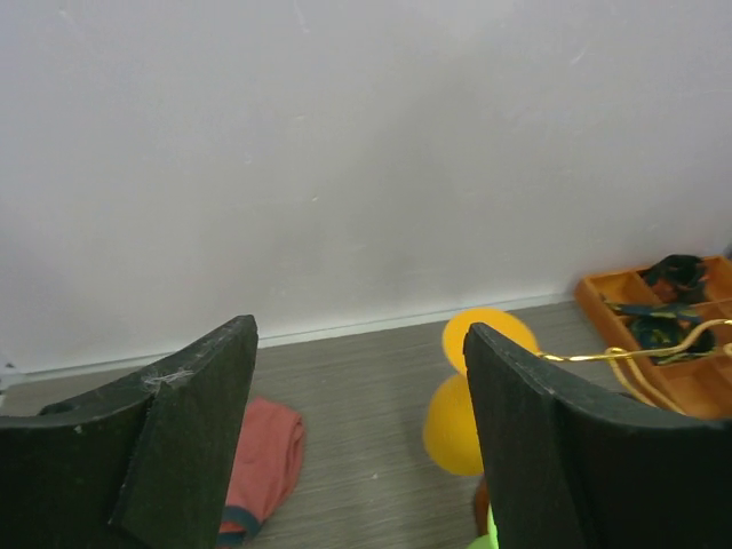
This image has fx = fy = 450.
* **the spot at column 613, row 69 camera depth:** 47.8 cm
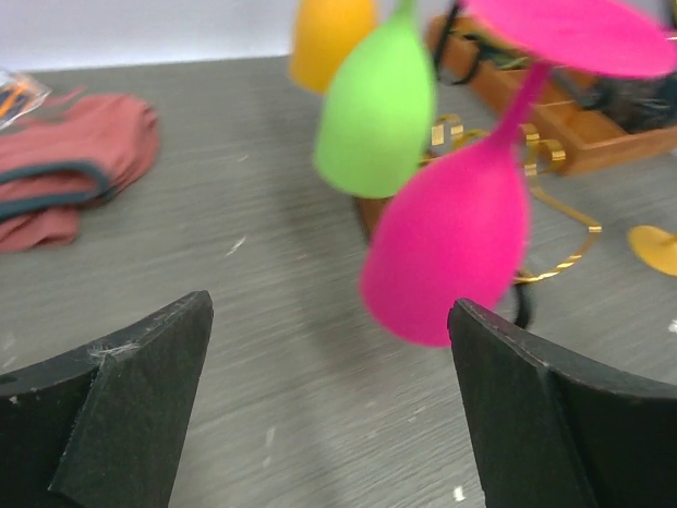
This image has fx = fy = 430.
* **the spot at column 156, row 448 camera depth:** 10.4 cm
